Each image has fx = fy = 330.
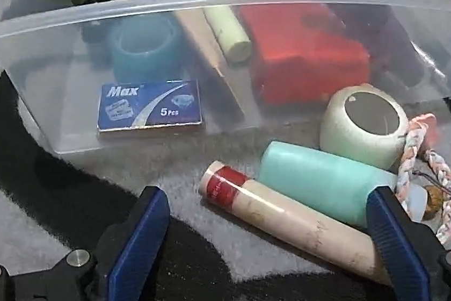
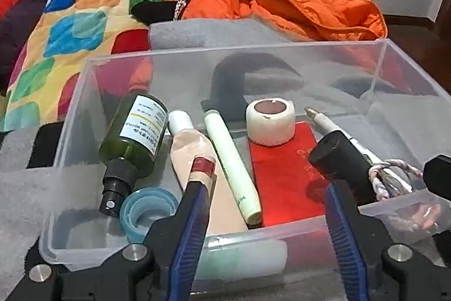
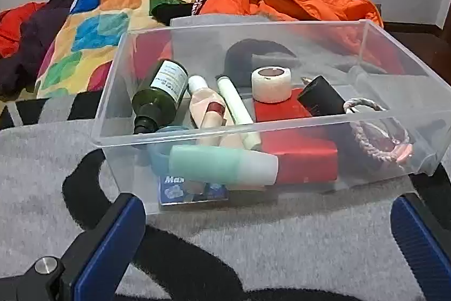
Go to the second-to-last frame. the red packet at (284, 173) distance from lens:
22.7 cm
